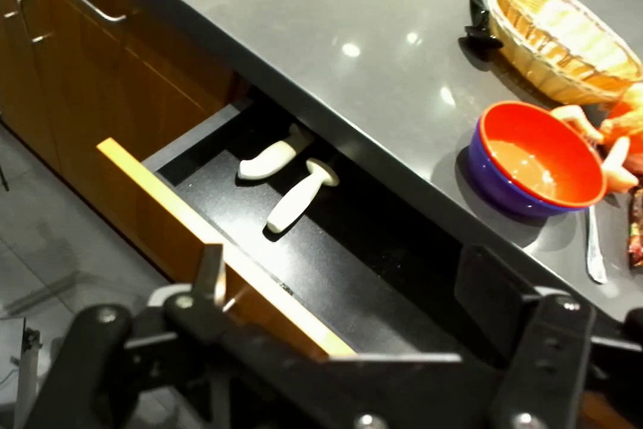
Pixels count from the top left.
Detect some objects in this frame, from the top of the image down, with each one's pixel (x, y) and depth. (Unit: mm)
1. wicker basket: [561, 47]; 540 mm
2. white handled utensil: [274, 157]; 570 mm
3. red and blue bowl: [526, 160]; 498 mm
4. white handled utensil: [297, 199]; 542 mm
5. white handled utensil: [595, 267]; 441 mm
6. open drawer: [362, 270]; 530 mm

